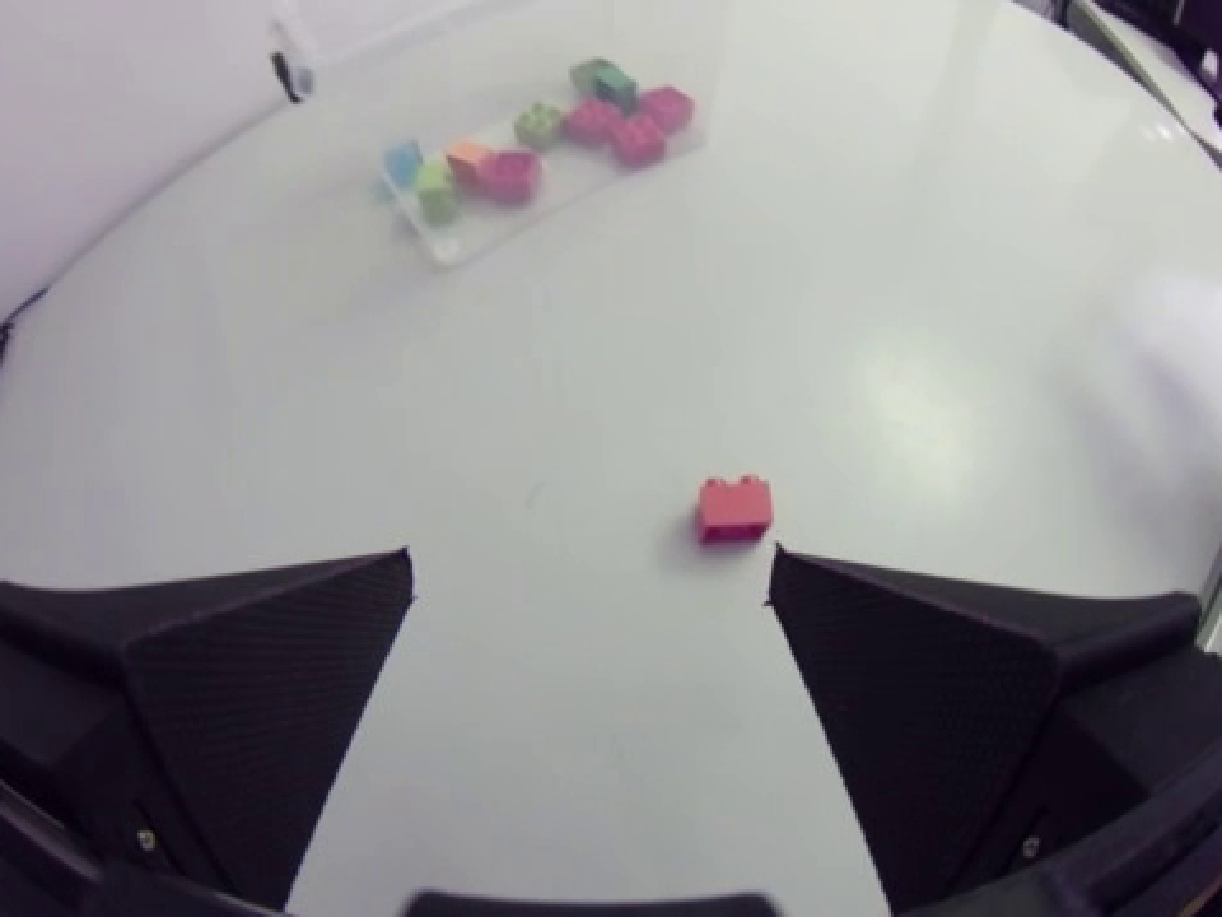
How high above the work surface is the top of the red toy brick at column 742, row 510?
32 mm
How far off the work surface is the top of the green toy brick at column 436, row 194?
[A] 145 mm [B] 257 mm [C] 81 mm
C
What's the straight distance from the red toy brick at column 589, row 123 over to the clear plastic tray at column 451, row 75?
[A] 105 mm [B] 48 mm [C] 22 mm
A
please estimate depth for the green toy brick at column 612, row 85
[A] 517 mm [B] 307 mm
B
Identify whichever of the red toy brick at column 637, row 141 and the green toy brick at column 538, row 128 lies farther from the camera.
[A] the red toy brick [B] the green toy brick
A
